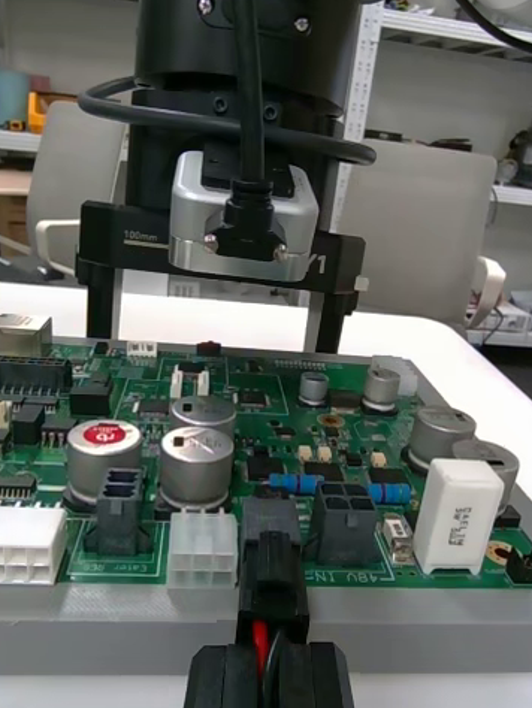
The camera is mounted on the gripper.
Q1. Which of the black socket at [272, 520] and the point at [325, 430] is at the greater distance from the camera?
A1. The point at [325, 430] is the more distant one.

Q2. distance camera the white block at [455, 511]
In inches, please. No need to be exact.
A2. The depth is 5 inches.

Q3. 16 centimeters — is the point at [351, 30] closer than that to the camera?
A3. no

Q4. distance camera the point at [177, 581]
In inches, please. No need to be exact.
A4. Its depth is about 5 inches.

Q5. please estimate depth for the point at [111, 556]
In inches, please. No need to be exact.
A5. Roughly 5 inches from the viewpoint.

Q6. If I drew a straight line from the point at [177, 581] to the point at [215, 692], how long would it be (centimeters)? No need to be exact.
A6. They're about 3 centimeters apart.

